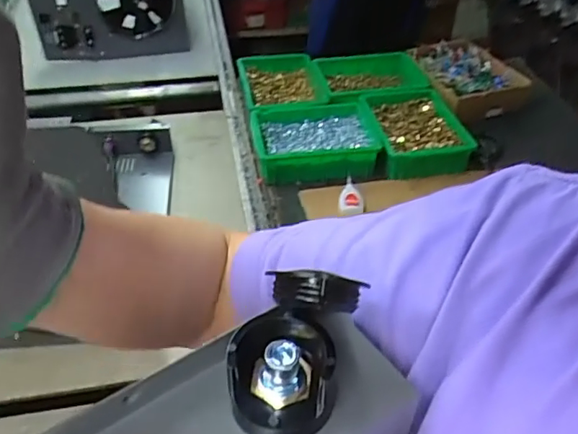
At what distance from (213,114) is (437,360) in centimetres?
105.9

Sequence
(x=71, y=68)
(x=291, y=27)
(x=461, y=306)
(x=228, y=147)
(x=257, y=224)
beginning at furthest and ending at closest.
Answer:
1. (x=291, y=27)
2. (x=71, y=68)
3. (x=228, y=147)
4. (x=257, y=224)
5. (x=461, y=306)

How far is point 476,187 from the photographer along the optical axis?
0.278 metres

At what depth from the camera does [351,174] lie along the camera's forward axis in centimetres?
107.6

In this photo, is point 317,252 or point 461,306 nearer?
point 461,306

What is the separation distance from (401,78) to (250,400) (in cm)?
118.4

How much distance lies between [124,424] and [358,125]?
944mm

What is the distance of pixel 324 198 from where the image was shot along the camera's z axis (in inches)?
40.77

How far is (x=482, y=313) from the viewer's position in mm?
245

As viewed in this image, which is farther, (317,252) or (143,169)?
(143,169)

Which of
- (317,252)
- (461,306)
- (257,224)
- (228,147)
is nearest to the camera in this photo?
(461,306)

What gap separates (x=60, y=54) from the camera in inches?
53.39

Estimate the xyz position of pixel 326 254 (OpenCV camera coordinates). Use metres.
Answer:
(0.021, 0.020, 0.299)

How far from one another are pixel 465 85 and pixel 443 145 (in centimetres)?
22.7

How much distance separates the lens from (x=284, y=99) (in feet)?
3.906

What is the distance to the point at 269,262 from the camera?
31.8 centimetres

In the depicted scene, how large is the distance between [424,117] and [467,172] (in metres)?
0.150

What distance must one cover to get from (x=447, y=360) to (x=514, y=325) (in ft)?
0.122

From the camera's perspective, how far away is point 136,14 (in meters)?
1.367

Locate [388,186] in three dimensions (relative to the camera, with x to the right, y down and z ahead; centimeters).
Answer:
(19.0, -5.8, 103.7)

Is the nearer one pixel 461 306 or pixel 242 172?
pixel 461 306

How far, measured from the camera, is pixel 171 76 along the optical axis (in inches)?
56.07

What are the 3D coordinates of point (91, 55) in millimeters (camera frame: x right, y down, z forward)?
(-499, -408, 1383)
